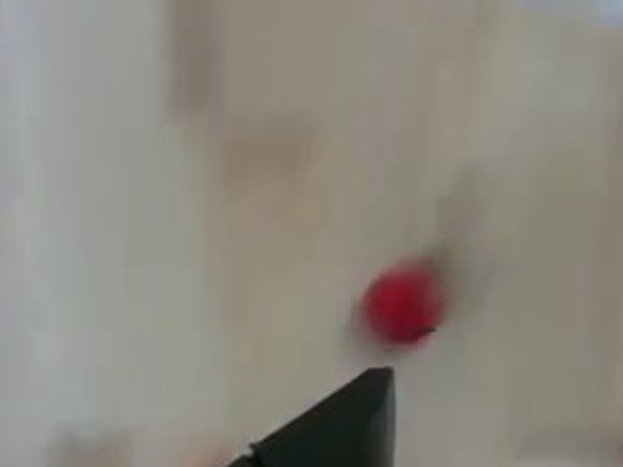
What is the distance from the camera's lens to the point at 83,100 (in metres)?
0.220

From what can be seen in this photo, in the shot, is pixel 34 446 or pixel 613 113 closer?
pixel 613 113

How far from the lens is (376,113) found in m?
0.203

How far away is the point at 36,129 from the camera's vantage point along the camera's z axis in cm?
22.4

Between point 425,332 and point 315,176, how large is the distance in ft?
0.188

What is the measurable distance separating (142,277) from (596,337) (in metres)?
0.141

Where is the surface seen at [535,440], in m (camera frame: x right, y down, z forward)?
(0.071, 0.066, 0.206)

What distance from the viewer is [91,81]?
0.718ft

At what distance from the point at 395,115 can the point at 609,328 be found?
0.301ft

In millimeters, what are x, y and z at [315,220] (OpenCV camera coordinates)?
(2, -4, 211)

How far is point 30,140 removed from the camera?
22.5 cm

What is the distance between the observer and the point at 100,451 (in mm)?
235

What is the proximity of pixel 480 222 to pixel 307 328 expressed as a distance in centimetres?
6.3

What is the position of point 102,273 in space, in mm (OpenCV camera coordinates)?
(-62, 13, 227)

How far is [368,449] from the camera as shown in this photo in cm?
8.2

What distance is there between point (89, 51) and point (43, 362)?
97 mm

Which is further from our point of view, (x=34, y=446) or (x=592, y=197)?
(x=34, y=446)

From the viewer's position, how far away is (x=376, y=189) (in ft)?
0.674

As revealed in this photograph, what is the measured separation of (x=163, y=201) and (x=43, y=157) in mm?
37

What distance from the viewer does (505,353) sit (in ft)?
0.670
